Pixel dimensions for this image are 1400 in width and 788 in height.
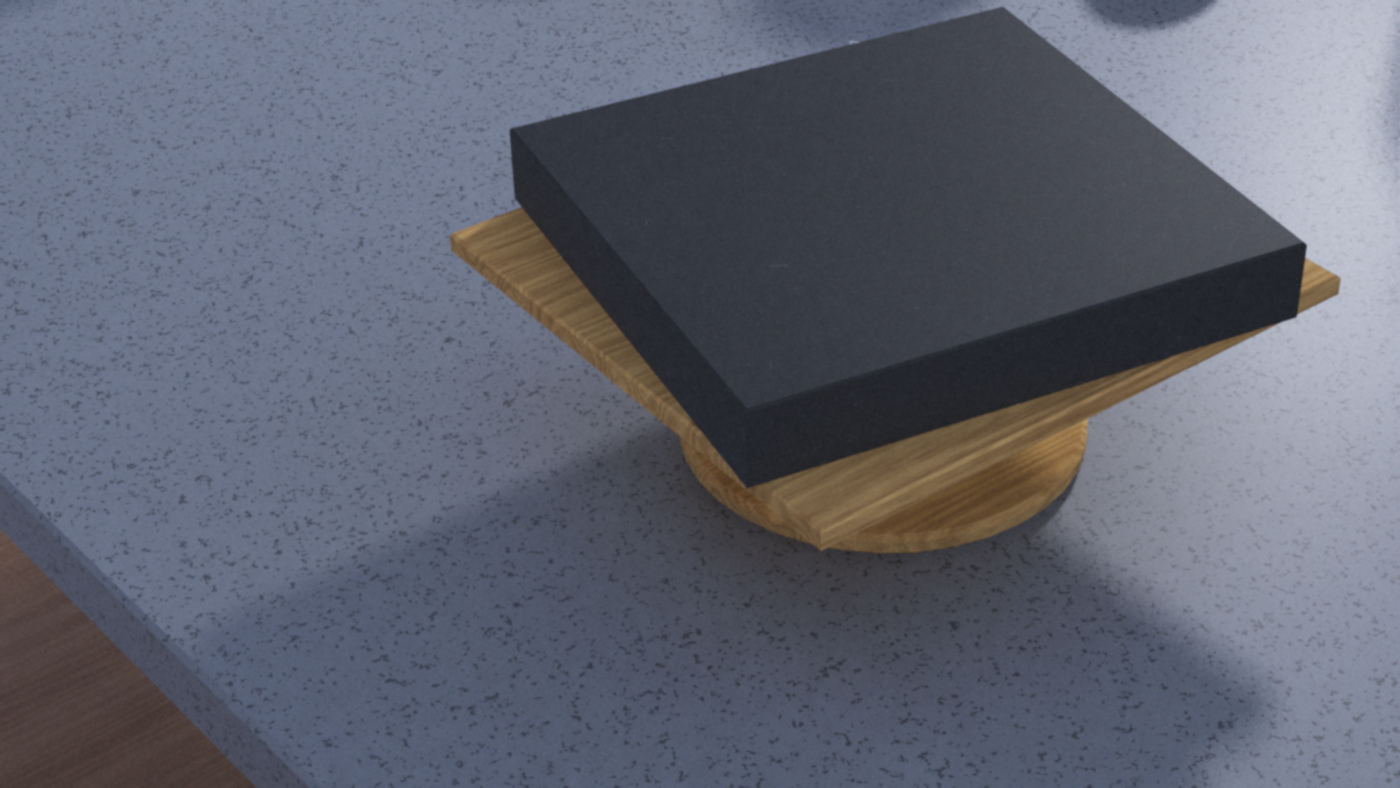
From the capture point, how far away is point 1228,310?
2.422 feet

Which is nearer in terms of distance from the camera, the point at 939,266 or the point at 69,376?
the point at 939,266

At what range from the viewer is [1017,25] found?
2.805 ft

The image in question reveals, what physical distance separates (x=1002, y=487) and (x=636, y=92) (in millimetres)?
307

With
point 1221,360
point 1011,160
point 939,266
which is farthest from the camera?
point 1221,360

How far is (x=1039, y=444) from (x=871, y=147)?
0.370ft

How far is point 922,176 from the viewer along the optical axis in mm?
774

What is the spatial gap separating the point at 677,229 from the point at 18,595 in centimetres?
110.2

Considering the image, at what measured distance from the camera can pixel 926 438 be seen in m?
0.709

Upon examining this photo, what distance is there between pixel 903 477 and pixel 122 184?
0.413 m

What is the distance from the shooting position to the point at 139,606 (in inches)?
30.08

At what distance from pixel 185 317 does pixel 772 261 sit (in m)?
0.263

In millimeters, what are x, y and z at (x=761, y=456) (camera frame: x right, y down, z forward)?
(17, 17, 687)

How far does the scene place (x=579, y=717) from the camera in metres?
0.719

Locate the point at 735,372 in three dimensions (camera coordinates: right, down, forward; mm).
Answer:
(10, -6, 690)

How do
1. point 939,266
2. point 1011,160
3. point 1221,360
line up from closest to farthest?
point 939,266, point 1011,160, point 1221,360

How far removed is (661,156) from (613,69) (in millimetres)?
261

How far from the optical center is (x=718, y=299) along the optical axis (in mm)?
720

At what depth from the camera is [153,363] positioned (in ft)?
2.859

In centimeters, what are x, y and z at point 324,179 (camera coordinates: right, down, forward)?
(-14.9, -8.5, 97.2)

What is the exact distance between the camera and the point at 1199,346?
2.431 ft

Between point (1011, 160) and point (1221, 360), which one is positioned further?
point (1221, 360)

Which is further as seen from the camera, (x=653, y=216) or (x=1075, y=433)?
(x=1075, y=433)
